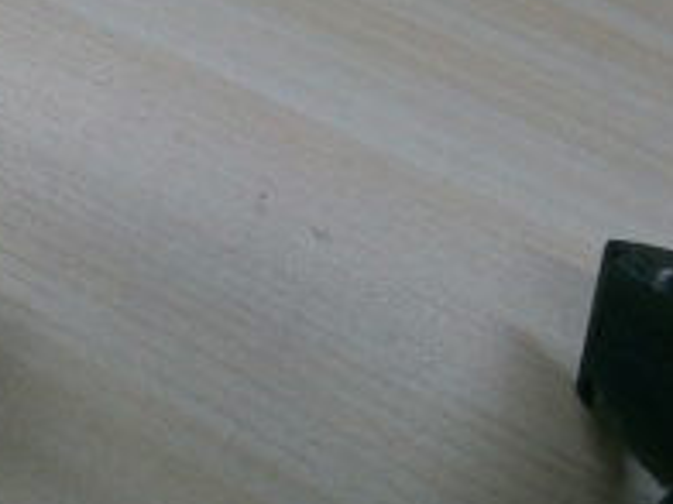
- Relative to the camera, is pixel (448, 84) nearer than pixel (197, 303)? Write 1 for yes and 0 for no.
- 0
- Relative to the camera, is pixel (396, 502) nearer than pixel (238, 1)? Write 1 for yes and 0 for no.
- 1
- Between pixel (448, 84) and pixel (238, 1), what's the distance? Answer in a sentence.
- That's roughly 1.7 inches.
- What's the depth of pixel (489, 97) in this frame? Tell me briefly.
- Roughly 5.8 inches from the viewpoint.
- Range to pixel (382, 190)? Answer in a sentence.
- The camera is 5.3 inches from pixel (382, 190).
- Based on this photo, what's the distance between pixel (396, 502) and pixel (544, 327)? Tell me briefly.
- About 1.5 inches.
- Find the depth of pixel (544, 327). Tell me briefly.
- Somewhere near 5.1 inches.
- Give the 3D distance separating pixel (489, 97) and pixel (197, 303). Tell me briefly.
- 2.7 inches
